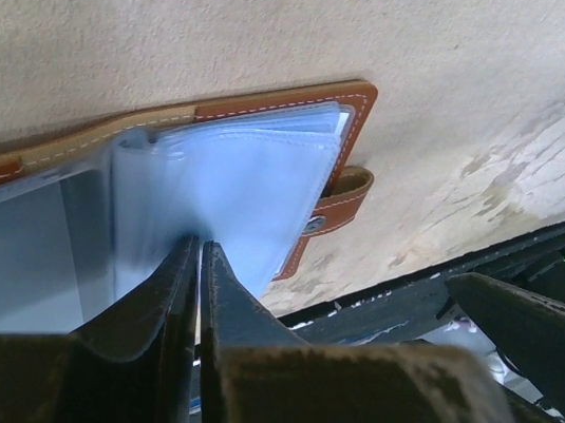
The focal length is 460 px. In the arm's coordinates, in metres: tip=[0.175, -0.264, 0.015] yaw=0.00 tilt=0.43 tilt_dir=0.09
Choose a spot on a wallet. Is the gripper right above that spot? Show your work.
Wallet: pixel (1, 244)
Spot straight below the gripper: (189, 226)
Error right in the image ≈ -0.052 m
Error up in the image ≈ 0.029 m, after correcting for the viewing angle (in raw pixels, the point is below the landing spot)
Image right, in the arm's axes = (cos(yaw), sin(yaw)) = (cos(0.00), sin(0.00)) = (1.000, 0.000)
Image up, in the arm's axes = (-sin(yaw), cos(yaw)) = (0.000, 1.000)
Move = error right × image right + error up × image up = -0.052 × (1.000, 0.000) + 0.029 × (0.000, 1.000) = (-0.052, 0.029) m
New position = tip + move = (0.175, -0.264) + (-0.052, 0.029) = (0.123, -0.235) m
Distance to move = √((-0.052)² + 0.029²) = 0.060 m
Lined up (within 0.02 m)? 0.060 ≥ 0.02, so no
